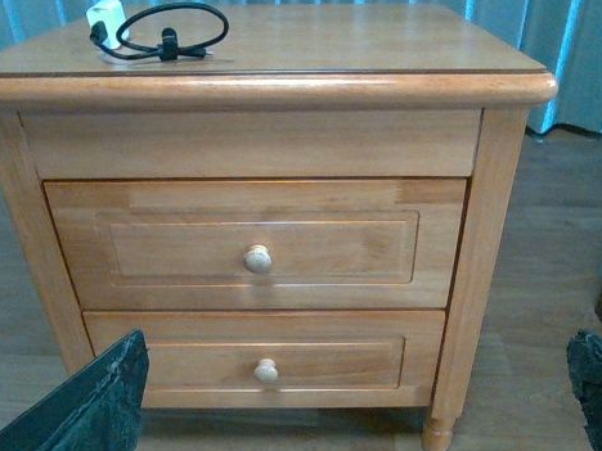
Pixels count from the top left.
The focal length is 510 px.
**How far from the camera would you say the drawer near [332, 247] is?**
roughly 48.0 cm

**How far from the camera would you say point [239, 256] is?**
roughly 48.7 cm

**How far from the camera would you say point [297, 400] is?**
roughly 59.4 cm

**How far from the camera would you say point [121, 368] is?**
roughly 8.8 cm

**How far from the camera would you say point [19, 90] is?**
roughly 39.2 cm

**How far from the camera would you say point [557, 213] is?**
roughly 123.2 cm

